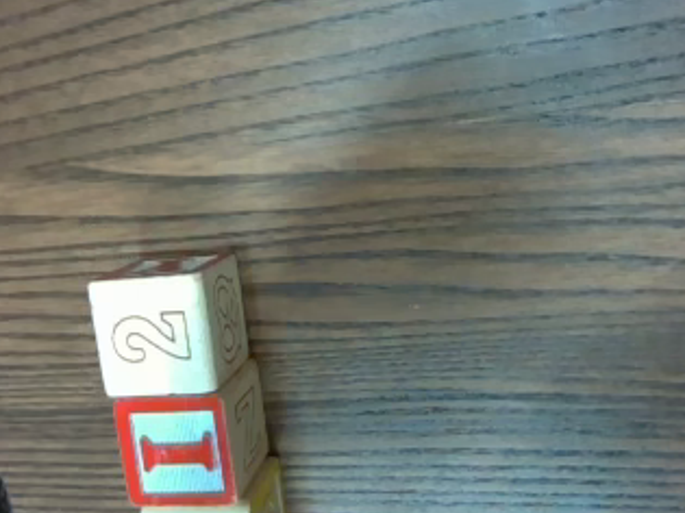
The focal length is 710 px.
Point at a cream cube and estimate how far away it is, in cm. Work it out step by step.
Location: (166, 303)
Opposite edges: (97, 335), (241, 316)
Size in pixels = √((241 - 97)² + (335 - 316)²) = 145 px
Physical size ≈ 3.7 cm
Depth = focal length × physical size / size in pixels = 710 × 3.7 / 145 = 18.1 cm
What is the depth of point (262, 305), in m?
0.199
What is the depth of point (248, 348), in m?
0.200
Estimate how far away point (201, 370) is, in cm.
17.4
